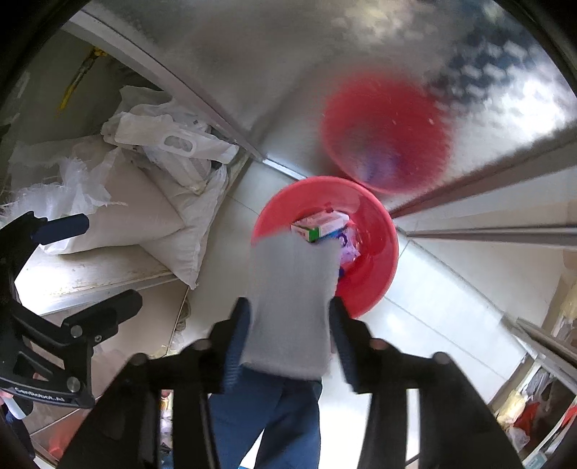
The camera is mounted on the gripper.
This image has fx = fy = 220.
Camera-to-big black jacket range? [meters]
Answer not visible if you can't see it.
not visible

